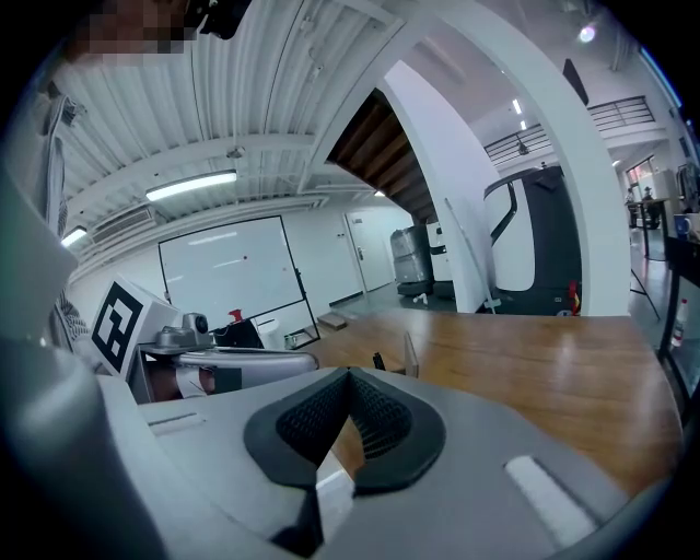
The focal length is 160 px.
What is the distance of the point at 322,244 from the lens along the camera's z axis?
3347 mm

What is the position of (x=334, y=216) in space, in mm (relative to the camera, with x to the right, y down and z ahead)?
(-367, -1430, 3479)

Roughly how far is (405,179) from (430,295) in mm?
1778

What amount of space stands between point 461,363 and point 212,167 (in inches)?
114.82

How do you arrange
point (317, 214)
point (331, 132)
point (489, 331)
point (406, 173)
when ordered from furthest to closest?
point (317, 214), point (406, 173), point (331, 132), point (489, 331)

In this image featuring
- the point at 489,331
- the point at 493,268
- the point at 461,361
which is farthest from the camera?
the point at 493,268

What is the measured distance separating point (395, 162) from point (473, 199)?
1370 millimetres

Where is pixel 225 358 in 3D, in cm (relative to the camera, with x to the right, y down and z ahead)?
(-8.8, 5.5, 9.5)

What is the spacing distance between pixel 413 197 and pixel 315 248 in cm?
208.4

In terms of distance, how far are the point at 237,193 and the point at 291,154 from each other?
1191 millimetres

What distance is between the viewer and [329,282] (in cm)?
338.0

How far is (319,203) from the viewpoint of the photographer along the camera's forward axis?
124.63 inches

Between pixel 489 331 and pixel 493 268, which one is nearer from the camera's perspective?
pixel 489 331

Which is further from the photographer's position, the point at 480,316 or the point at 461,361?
the point at 480,316

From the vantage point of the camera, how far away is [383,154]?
192.6cm

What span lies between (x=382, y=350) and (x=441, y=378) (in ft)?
0.686

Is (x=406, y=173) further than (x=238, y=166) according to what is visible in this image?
Yes

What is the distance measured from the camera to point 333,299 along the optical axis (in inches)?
133.73

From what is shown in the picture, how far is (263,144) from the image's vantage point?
142.2 centimetres

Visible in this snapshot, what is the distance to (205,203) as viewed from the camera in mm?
2157

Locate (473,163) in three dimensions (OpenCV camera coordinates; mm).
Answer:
(1404, -1354, 1404)

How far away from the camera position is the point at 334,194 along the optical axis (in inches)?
132.40

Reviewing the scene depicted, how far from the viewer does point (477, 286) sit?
1102 mm
